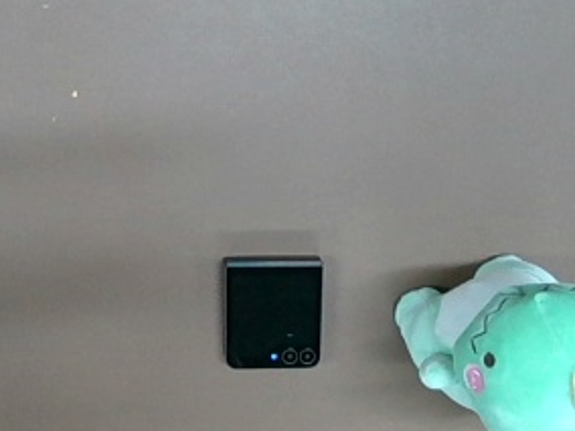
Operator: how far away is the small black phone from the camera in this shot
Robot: 0.577 m
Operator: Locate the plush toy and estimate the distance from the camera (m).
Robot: x=545, y=371, 0.429 m
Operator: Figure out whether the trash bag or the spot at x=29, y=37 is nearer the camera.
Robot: no trash bag in view
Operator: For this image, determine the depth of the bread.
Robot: not visible
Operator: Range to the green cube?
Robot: no green cube visible
